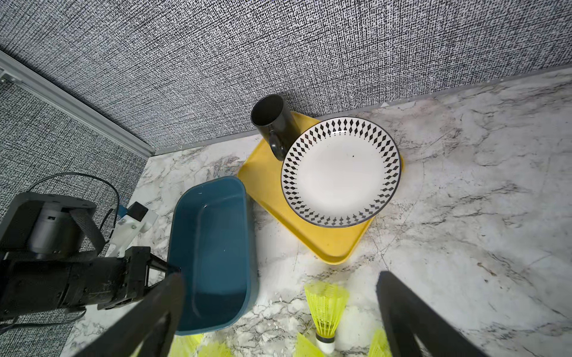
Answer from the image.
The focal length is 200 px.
Input: How far from the spot at pixel 385,237 is the spot at pixel 417,315? [inches] A rough figure will do.
Output: Approximately 11 inches
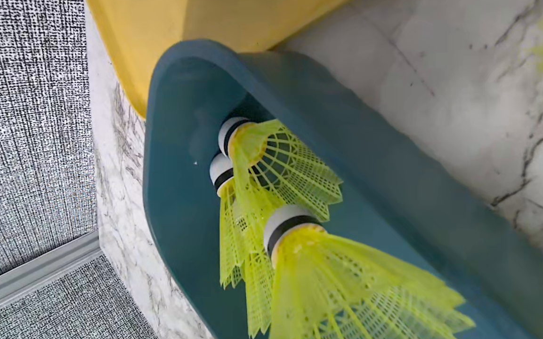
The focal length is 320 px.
Input: How far from the spot at pixel 529,167 is the spot at pixel 110,215? [inches] A rough figure will do.
Output: Approximately 21 inches
